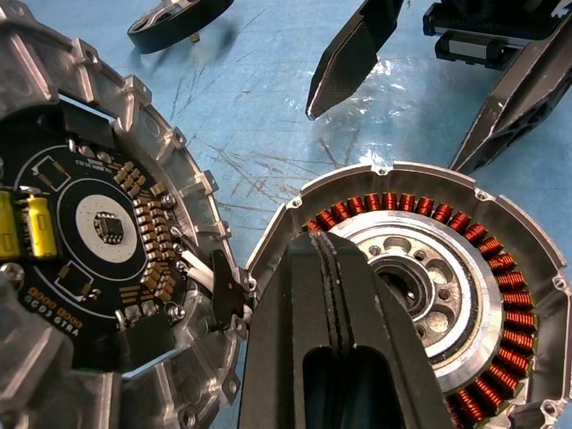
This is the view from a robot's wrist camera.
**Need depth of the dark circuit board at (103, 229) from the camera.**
77 millimeters

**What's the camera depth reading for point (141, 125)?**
97 millimeters

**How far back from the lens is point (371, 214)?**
123 millimeters

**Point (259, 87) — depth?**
223 millimeters

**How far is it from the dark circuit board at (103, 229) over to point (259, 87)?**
170 millimeters

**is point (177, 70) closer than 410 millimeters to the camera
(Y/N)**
Y

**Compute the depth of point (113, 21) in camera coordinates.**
306 millimeters

